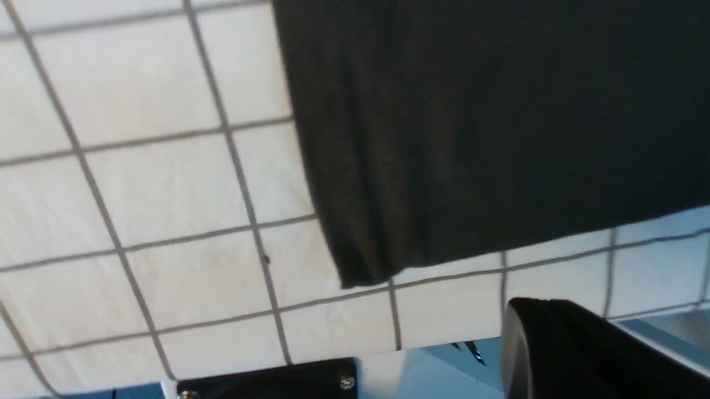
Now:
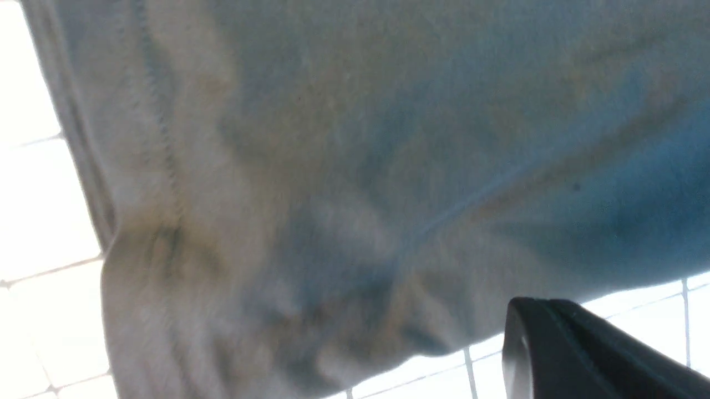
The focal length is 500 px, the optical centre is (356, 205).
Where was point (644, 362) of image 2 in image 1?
on the gripper
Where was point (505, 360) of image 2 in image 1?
on the gripper
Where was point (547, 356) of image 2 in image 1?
on the gripper
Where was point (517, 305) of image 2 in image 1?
on the gripper
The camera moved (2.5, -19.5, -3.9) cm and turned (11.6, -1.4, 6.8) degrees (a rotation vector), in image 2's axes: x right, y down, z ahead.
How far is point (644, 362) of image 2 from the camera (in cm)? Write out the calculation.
Same point in image 1: it moves with the camera, so can't triangulate
Depth by eye ≈ 8.9 cm
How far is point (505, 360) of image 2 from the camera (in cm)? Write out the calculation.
Same point in image 1: it moves with the camera, so can't triangulate
Depth by eye ≈ 11.7 cm
